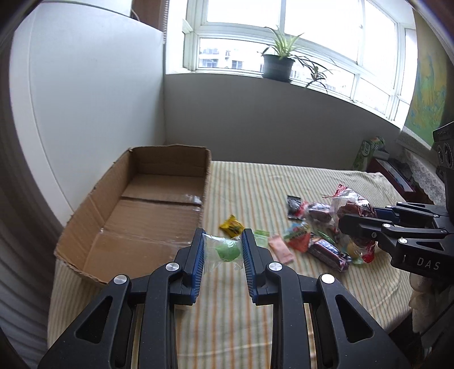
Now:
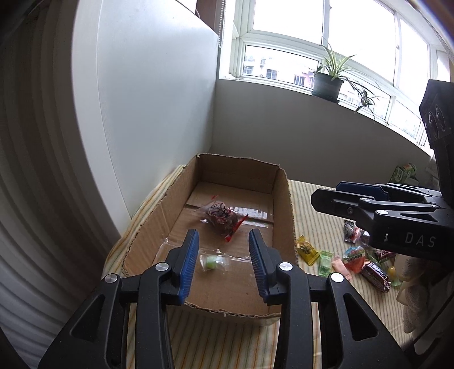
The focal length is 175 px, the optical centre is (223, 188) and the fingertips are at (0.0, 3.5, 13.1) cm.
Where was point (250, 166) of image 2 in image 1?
[180, 152]
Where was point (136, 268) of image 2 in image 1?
[70, 253]
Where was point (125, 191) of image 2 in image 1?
[65, 187]
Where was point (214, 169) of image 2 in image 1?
[147, 160]
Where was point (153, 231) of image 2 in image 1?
[85, 221]
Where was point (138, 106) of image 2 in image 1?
[70, 114]
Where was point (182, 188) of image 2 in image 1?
[114, 181]
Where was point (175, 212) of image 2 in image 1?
[109, 204]
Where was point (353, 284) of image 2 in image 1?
[298, 264]
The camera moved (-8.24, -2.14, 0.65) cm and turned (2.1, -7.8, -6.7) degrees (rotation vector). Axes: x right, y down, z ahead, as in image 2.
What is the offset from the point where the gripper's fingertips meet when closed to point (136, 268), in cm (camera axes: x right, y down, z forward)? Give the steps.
Match in image 1: (70, 253)
Lens distortion: too large to triangulate
Depth: about 15.8 cm
Right of the camera: about -9.5 cm
Down from the camera: about 8.6 cm
Offset = (right, down, depth) - fingertips = (-9.5, 8.6, 15.8) - (0.0, 3.5, 13.1) = (-9.5, 5.1, 2.7) cm
Between the fingers? no
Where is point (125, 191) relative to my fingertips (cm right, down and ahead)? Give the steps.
Match in image 1: (65, 187)
Lens distortion: too large to triangulate
Depth: about 22.5 cm
Right of the camera: about -14.2 cm
Down from the camera: about 0.4 cm
Offset = (right, down, depth) - fingertips = (-14.2, 0.4, 22.5) - (0.0, 3.5, 13.1) = (-14.2, -3.1, 9.4) cm
Between the fingers? no
